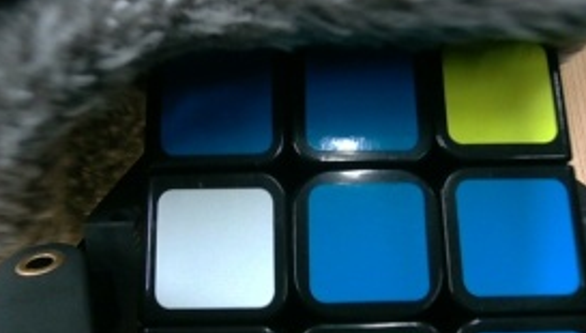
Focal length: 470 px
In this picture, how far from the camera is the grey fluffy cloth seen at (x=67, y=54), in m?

0.077 metres

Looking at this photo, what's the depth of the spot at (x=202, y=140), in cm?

7.5 centimetres

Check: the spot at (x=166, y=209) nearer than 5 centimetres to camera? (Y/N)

N

